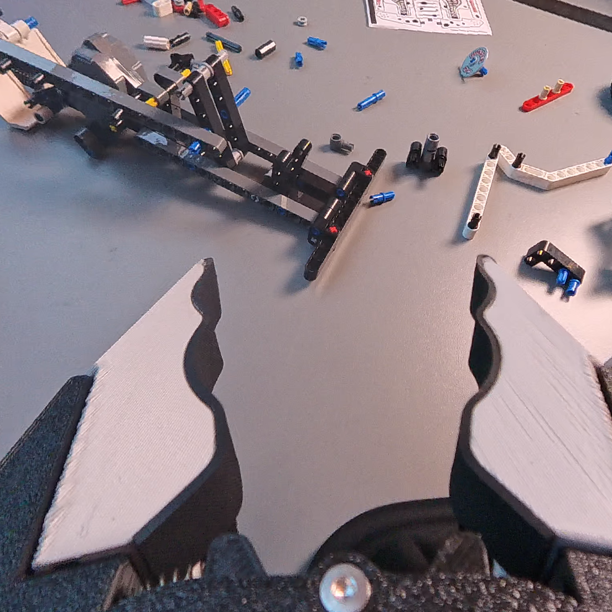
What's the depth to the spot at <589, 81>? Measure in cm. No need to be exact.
33 cm
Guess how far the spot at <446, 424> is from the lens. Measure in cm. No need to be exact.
19 cm
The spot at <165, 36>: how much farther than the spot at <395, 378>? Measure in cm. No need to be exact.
14 cm
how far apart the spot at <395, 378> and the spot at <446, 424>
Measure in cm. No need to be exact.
3 cm
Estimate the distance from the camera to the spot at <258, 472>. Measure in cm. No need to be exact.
18 cm
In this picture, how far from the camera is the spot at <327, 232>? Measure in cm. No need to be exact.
23 cm
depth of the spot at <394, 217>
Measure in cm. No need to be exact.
26 cm
